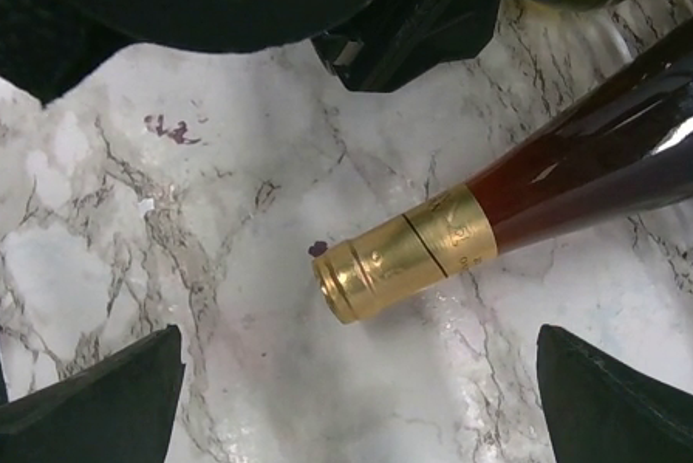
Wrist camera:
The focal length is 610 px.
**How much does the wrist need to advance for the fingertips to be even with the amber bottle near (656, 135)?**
84 millimetres

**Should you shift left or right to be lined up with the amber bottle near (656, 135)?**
Right

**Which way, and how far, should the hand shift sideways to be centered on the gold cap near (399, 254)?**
Right 13 millimetres

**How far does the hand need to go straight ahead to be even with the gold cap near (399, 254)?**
58 millimetres

